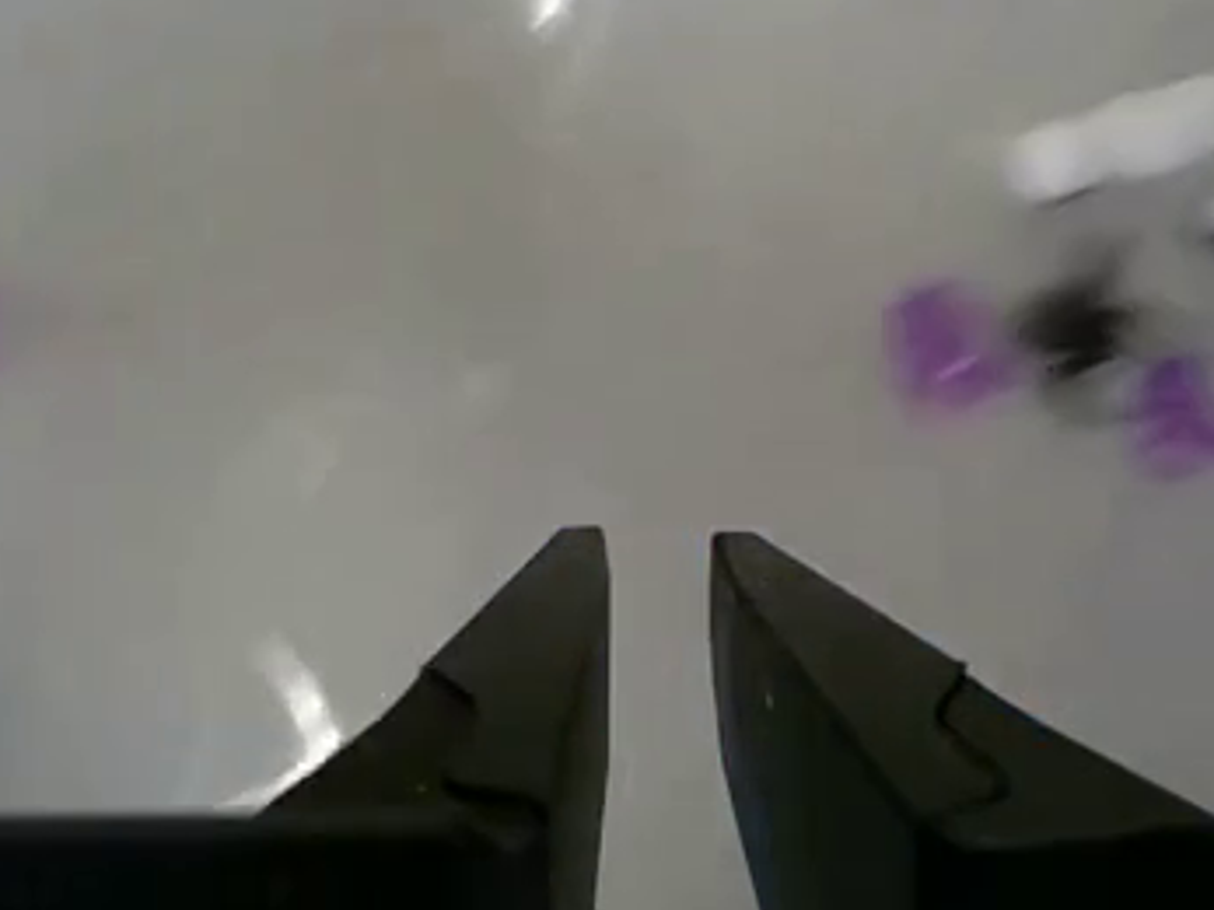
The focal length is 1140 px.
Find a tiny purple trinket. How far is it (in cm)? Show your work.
Location: (942, 334)
Edge pixels: (893, 370), (995, 324)
Size in pixels = √((995 − 893)² + (370 − 324)²) = 112 px
Physical size ≈ 2.0 cm
Depth = focal length × physical size ÷ size in pixels = 1140 × 2.0 ÷ 112 = 20.4 cm
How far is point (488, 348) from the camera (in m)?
0.181
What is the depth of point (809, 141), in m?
0.181
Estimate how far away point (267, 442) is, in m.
0.178
